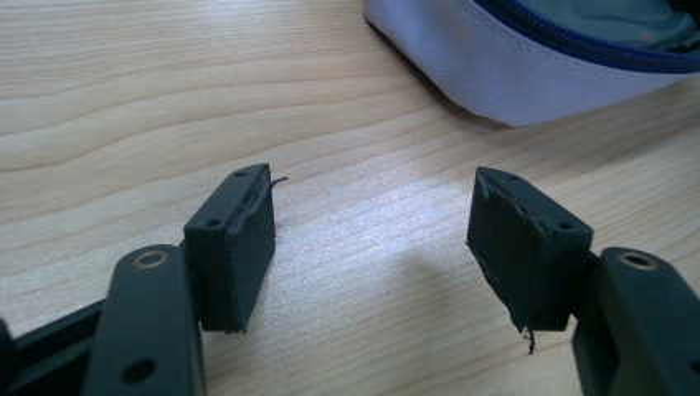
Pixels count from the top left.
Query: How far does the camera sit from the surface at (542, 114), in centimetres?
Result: 13.7 centimetres.
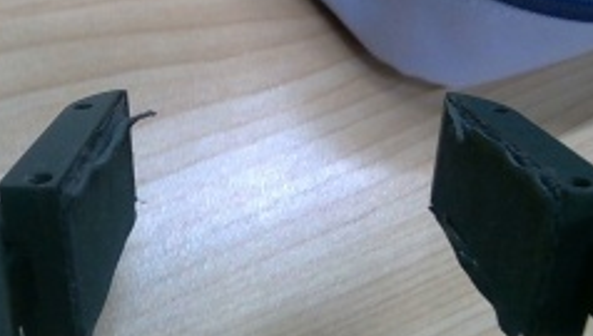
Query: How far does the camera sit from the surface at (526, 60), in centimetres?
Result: 16.6 centimetres.
